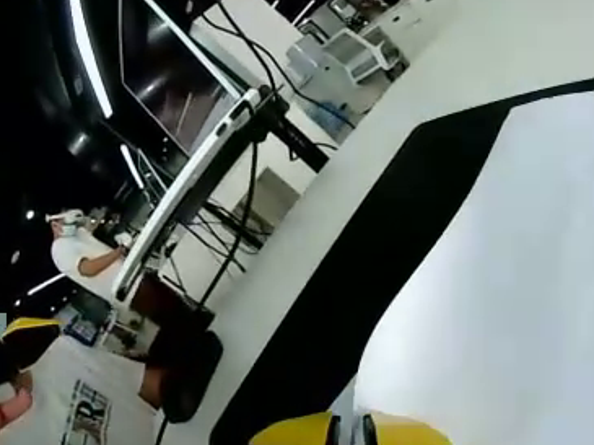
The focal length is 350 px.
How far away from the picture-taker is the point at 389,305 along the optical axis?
16.0cm

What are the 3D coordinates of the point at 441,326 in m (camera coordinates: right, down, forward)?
(0.059, 0.042, 0.126)

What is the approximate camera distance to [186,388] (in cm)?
27.5

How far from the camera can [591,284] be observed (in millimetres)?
79

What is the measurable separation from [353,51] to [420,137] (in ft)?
9.76

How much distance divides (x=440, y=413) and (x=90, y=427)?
60.9 cm

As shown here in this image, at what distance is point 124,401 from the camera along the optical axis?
55.1 cm

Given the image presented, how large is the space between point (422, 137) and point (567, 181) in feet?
0.55

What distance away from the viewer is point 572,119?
13.4 cm

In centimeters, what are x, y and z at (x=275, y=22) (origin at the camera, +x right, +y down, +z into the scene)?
(-37.2, -272.1, 410.0)

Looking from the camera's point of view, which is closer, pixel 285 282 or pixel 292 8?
pixel 285 282

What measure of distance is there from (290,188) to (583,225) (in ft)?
6.26

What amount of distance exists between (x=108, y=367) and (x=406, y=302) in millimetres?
691

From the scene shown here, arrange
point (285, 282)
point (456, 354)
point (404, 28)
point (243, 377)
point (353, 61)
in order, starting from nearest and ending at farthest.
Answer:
1. point (456, 354)
2. point (243, 377)
3. point (285, 282)
4. point (404, 28)
5. point (353, 61)

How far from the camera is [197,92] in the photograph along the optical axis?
41.1 centimetres

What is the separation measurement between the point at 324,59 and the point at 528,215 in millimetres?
3497

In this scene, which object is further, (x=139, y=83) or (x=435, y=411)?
(x=139, y=83)

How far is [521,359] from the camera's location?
0.281 feet

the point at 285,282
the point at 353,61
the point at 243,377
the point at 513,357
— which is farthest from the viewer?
the point at 353,61

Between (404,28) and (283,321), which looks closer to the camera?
(283,321)

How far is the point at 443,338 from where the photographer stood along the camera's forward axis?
4.75 inches

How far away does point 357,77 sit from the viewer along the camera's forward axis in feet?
9.85

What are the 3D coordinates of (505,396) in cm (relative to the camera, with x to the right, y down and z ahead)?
(6.3, 5.3, 8.1)
